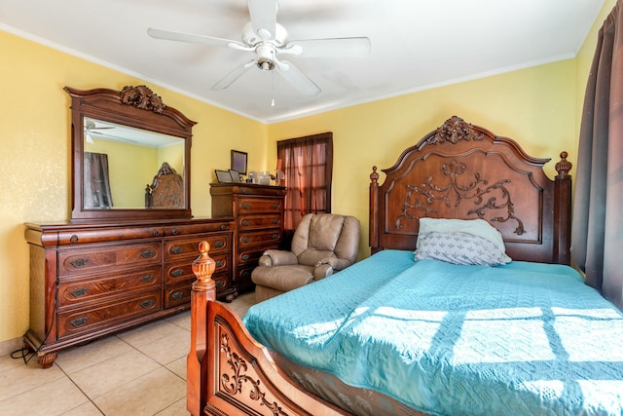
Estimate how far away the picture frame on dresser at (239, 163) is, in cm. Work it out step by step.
Endpoints: (239, 150), (239, 173)
Physical size ≈ 33.7 cm
Size in the image = 173 − 150 = 23 px
Focal length ≈ 280 px
Distance from the camera = focal length × physical size / size in the image = 280 × 33.7 / 23 = 410.3 cm
